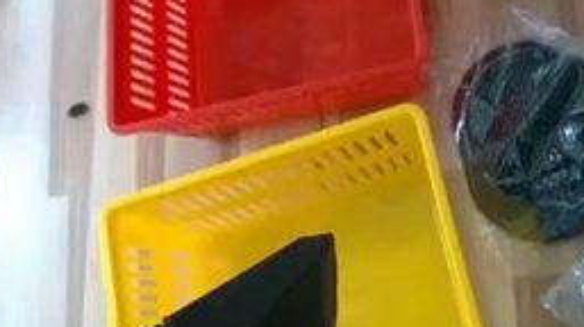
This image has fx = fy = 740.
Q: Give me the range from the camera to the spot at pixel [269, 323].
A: Close to 0.081 metres.
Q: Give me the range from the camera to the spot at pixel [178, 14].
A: Close to 0.413 metres.
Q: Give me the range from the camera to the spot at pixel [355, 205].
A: Close to 0.356 metres.
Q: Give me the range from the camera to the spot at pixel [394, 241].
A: Close to 0.344 metres.
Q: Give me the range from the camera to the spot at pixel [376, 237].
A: Close to 0.349 metres.
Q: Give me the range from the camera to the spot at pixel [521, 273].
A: Close to 0.317 metres.
